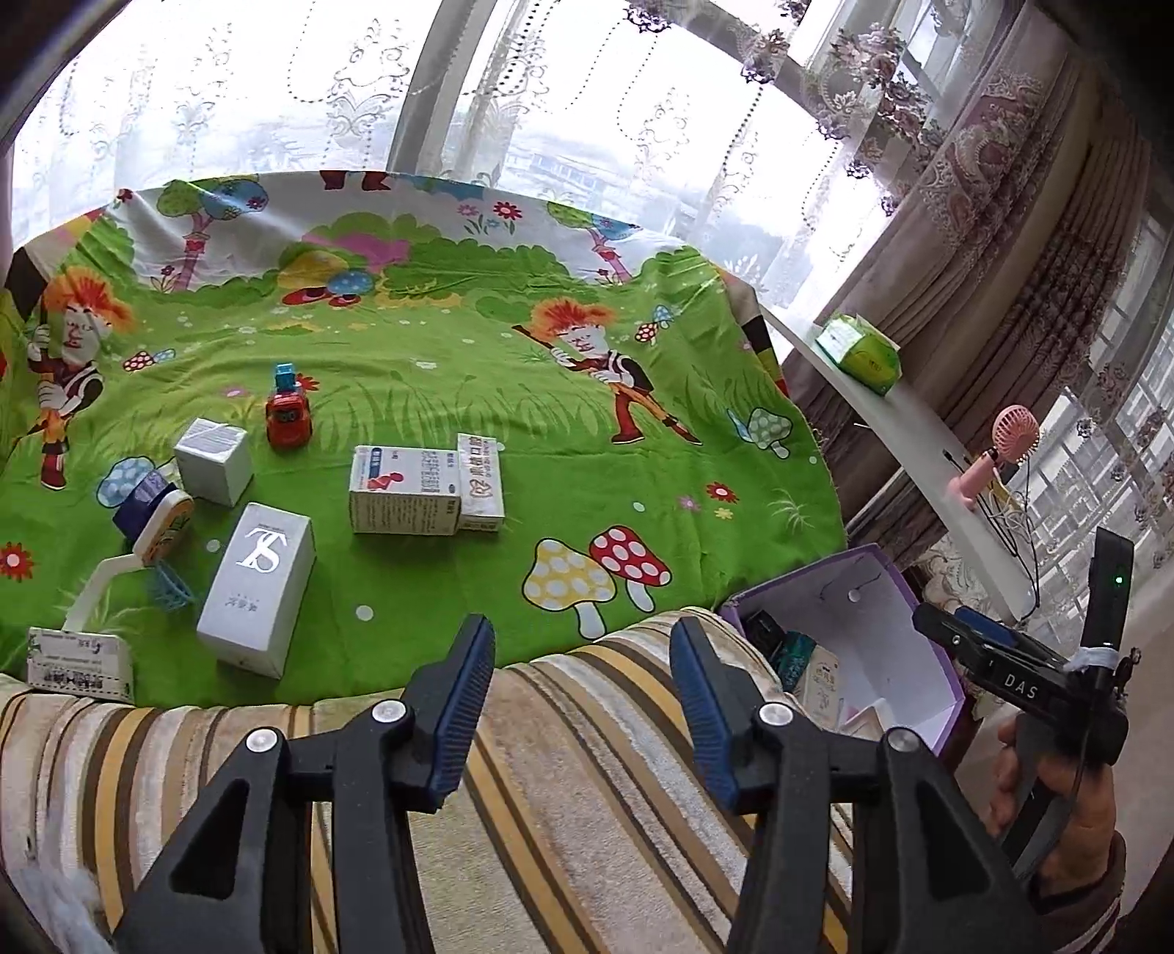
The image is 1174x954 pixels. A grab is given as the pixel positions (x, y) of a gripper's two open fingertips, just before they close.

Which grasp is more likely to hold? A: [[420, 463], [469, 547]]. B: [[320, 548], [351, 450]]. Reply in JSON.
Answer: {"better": "A", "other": "slips"}

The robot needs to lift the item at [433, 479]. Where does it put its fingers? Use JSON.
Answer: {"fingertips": [[340, 524], [462, 486]]}

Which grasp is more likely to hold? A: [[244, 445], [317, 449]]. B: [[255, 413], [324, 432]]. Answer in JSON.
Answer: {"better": "B", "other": "slips"}

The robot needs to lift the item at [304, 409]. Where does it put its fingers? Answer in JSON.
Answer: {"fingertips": [[258, 412], [327, 418]]}

